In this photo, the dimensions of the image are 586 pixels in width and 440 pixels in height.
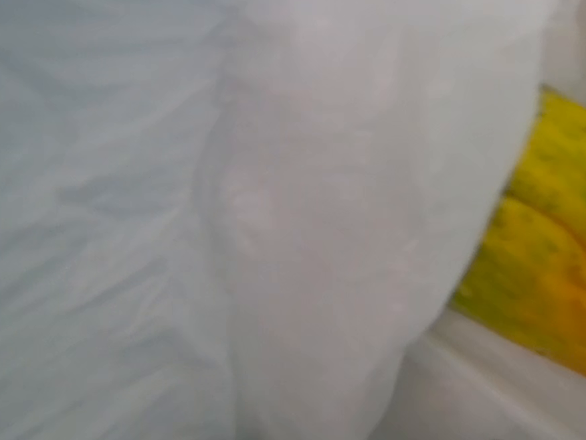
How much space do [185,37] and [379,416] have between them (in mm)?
110

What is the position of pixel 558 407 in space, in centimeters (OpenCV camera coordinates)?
(6.7, 4.4, 10.6)

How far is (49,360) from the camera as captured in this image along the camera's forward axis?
5.11 inches

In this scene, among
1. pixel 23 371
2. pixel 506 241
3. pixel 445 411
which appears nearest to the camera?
pixel 506 241

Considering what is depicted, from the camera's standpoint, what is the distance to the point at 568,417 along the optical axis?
0.346 ft

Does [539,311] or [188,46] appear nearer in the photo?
[539,311]

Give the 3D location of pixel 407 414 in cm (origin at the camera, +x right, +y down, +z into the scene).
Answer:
(3.0, 4.6, 11.1)

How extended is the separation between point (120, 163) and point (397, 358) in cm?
9.0

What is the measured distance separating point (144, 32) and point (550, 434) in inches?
5.84

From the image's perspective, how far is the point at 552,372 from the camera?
107 mm

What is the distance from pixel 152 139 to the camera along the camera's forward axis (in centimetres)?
13.1

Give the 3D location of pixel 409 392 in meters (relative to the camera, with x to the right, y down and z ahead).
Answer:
(0.031, 0.041, 0.112)

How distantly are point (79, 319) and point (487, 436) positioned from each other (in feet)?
0.365

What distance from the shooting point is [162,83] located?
0.432 ft

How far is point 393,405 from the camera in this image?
0.368 ft

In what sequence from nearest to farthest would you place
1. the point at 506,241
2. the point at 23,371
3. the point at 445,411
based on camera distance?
1. the point at 506,241
2. the point at 445,411
3. the point at 23,371

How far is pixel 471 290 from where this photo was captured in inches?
3.83

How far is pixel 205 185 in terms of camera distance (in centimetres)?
12.8

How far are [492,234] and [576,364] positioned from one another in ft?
0.106

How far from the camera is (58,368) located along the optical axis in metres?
0.129

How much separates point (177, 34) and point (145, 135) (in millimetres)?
28

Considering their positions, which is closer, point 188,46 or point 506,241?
point 506,241

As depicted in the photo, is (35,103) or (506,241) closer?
(506,241)
